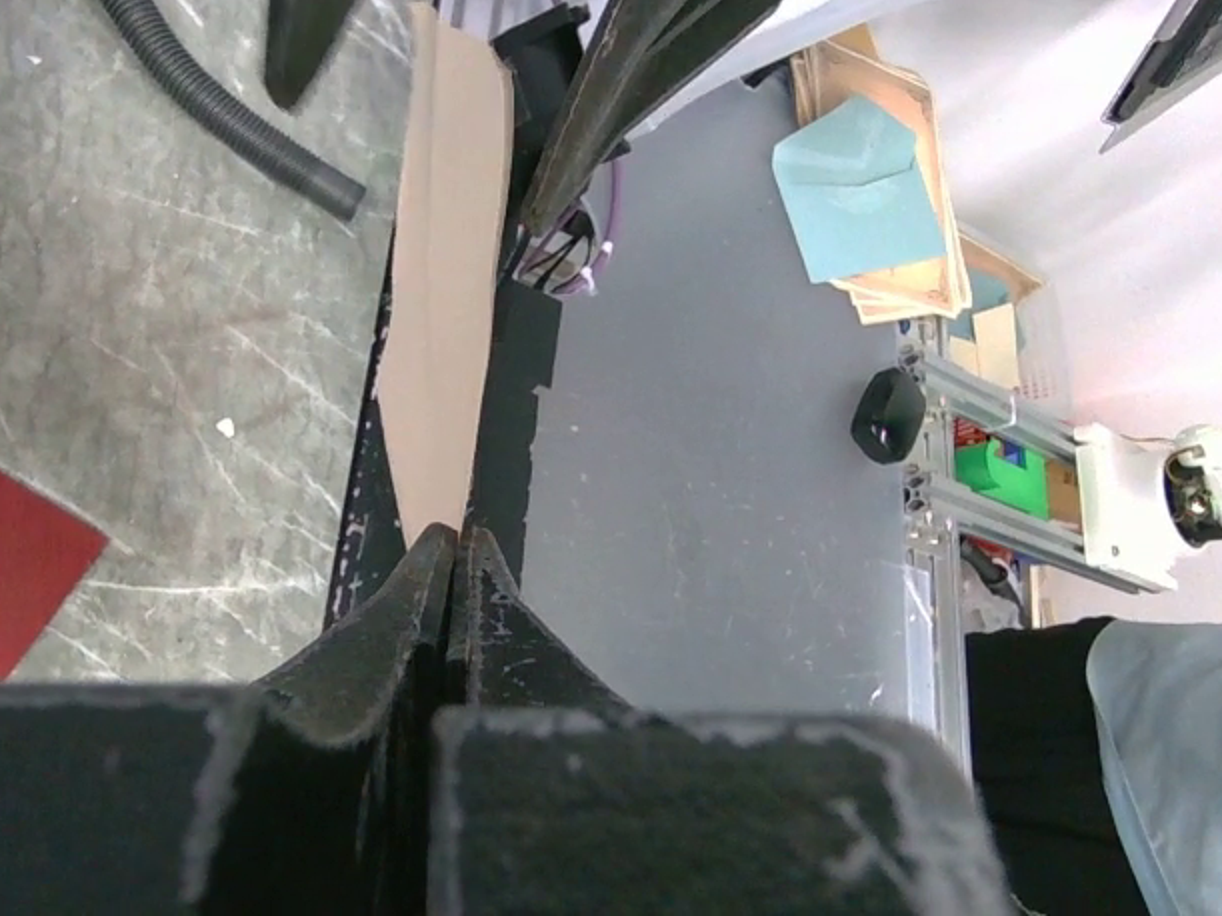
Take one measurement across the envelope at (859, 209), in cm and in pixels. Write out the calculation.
Actual span ≈ 15.4 cm
Edge pixels: (832, 111), (876, 268)
Span in the image = √((876 - 832)² + (268 - 111)²) = 163 px
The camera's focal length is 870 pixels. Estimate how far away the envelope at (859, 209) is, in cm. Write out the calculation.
Depth = focal length × actual span / span in the image = 870 × 15.4 / 163 = 82.2 cm
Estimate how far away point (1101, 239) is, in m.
1.39
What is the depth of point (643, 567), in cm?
58.9
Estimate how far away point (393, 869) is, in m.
0.06
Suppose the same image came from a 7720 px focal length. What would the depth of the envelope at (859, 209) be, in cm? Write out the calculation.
Depth = focal length × actual span / span in the image = 7720 × 15.4 / 163 = 729.4 cm
